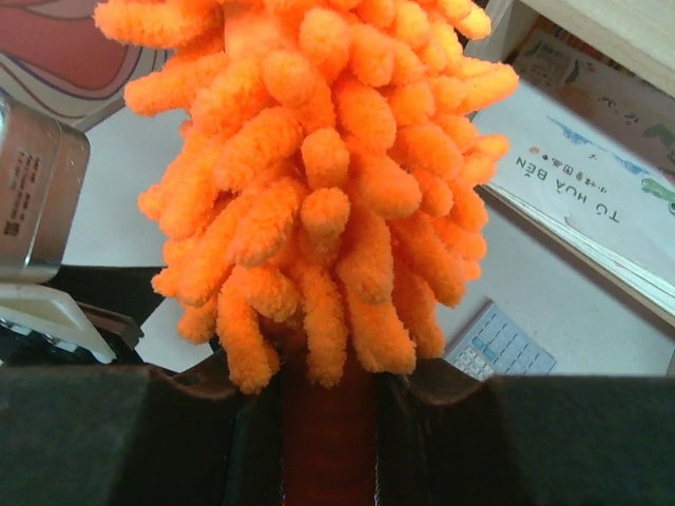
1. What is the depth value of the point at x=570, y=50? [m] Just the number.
0.375
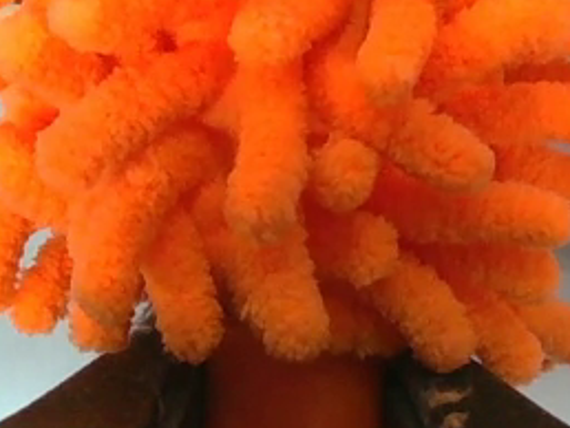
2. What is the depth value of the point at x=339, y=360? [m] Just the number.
0.108
